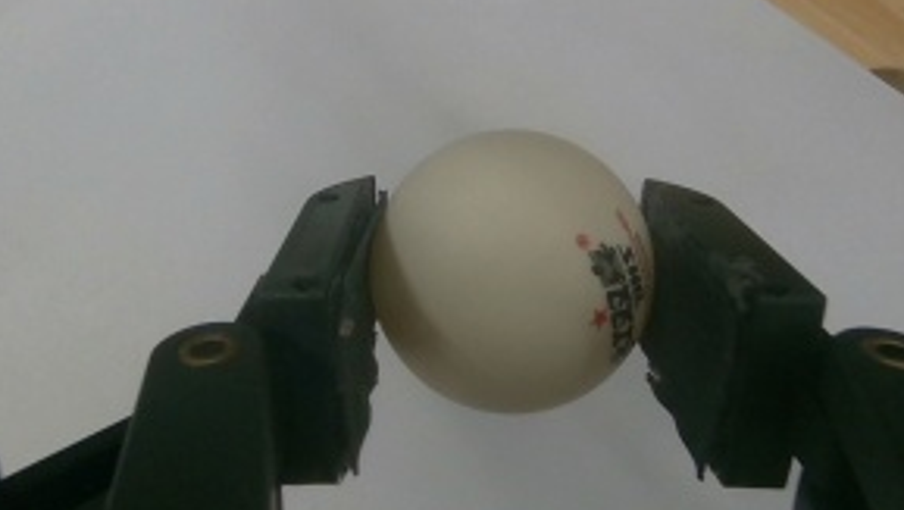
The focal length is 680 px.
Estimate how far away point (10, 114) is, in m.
0.27
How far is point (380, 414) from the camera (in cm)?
23.2
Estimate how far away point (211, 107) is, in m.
0.28
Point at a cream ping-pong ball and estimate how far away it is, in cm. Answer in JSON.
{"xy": [511, 251], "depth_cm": 7.7}
